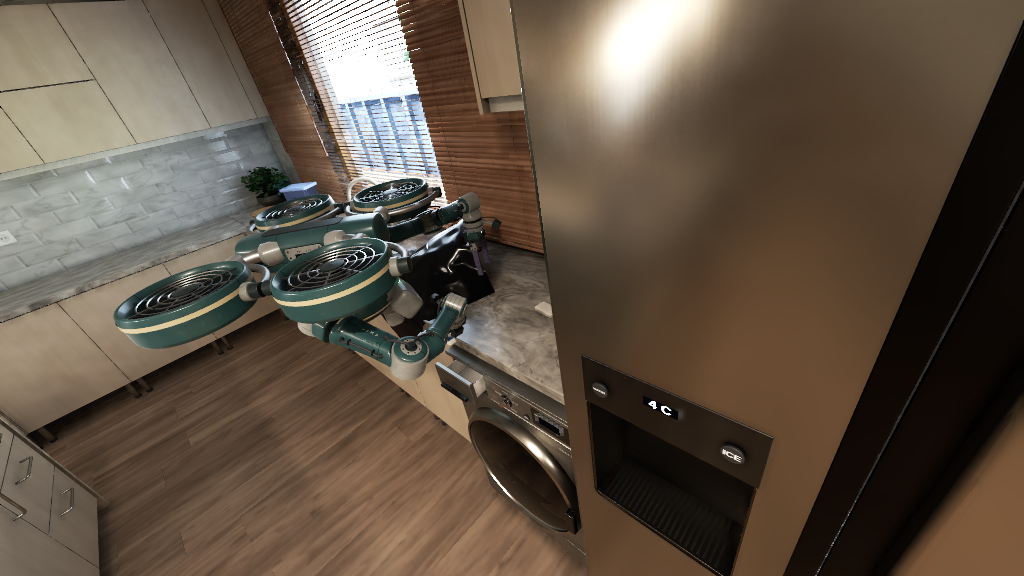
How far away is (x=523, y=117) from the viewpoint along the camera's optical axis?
1.357 meters

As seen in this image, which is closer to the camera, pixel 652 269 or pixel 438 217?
pixel 652 269

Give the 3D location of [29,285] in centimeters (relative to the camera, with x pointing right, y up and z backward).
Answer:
(-333.4, 1.7, -264.3)

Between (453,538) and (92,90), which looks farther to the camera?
(92,90)

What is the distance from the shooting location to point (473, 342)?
50.51 inches

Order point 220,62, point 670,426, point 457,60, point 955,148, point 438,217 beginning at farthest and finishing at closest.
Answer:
point 220,62 > point 457,60 > point 438,217 > point 670,426 > point 955,148

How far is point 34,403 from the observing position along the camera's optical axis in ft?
8.039

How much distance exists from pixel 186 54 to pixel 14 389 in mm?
2445

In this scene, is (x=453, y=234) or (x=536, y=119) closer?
(x=536, y=119)

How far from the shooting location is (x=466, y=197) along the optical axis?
1.202 meters

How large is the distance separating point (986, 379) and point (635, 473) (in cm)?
60.1

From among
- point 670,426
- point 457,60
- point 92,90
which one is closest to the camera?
point 670,426

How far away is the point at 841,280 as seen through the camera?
31.3 centimetres

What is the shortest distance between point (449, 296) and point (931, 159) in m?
0.907

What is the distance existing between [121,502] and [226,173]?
2.526 metres

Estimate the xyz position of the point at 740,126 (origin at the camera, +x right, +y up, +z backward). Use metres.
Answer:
(0.185, 0.131, -0.310)

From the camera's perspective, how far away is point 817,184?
29.4 centimetres

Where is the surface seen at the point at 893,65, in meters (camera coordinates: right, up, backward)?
(0.238, 0.139, -0.239)

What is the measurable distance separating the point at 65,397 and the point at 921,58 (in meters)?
4.056

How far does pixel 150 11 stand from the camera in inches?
100.55

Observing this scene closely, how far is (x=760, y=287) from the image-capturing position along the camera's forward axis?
1.183ft

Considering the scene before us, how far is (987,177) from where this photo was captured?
0.769ft

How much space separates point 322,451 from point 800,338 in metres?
2.383
